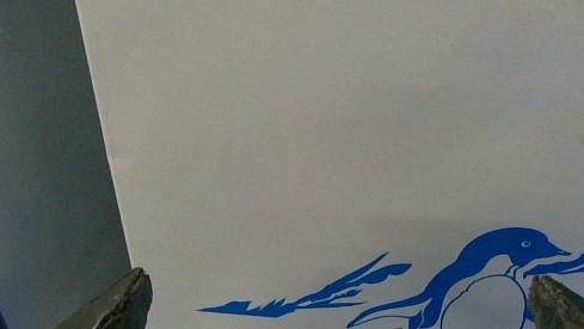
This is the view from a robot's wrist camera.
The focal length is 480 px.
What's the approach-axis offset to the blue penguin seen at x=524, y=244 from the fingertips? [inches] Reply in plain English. Depth-wise, along the approach, the blue penguin seen at x=524, y=244 lies in front of the fingers by 3.9 in.
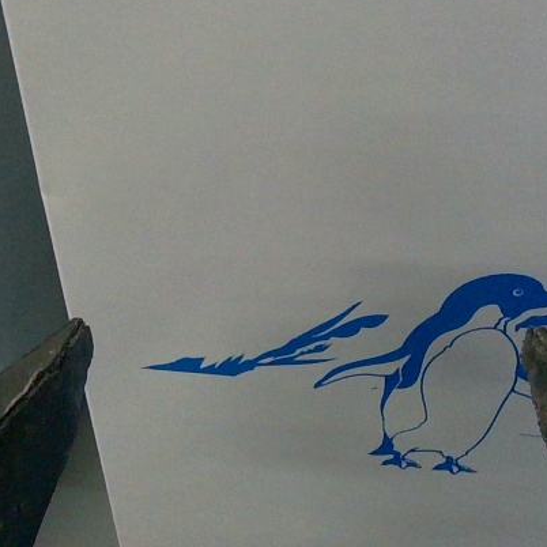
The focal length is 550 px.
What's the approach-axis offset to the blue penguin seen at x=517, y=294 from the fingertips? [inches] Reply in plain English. Depth-wise, along the approach, the blue penguin seen at x=517, y=294 lies in front of the fingers by 4.0 in.
